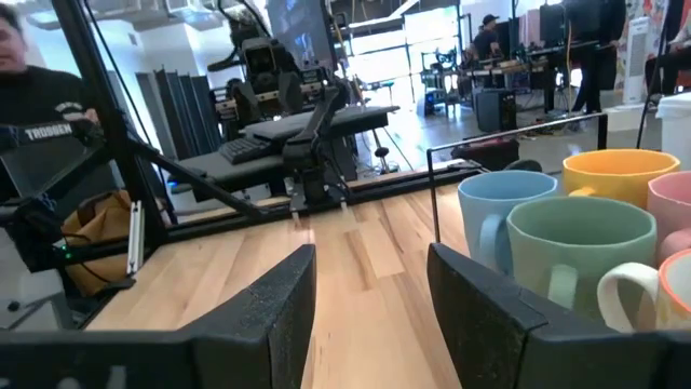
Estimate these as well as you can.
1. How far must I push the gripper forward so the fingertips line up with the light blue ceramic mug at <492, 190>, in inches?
about 10.0 inches
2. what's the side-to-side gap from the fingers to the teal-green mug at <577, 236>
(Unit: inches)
right 7.0 inches
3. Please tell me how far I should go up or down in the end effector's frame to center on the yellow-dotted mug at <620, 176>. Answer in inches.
down 1.4 inches
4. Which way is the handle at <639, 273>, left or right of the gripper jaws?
right
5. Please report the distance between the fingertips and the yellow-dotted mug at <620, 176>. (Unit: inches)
about 12.1 inches
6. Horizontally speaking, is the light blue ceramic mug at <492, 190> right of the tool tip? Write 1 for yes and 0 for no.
1
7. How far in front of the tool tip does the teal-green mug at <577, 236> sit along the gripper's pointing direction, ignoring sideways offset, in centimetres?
about 15.6 centimetres
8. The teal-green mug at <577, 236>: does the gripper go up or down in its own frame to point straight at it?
down
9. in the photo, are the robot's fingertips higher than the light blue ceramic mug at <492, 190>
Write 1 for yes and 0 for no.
0
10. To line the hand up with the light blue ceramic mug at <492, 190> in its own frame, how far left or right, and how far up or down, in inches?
right 5.8 inches and down 2.7 inches
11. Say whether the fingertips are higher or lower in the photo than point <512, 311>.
higher
